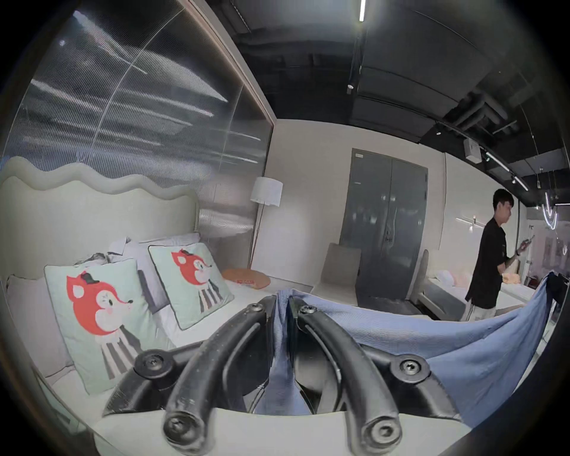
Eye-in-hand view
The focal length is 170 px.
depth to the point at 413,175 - 2.21m.
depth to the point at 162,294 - 0.65m.
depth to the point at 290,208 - 2.65m.
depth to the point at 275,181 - 1.87m.
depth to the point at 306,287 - 2.54m.
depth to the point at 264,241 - 2.75m.
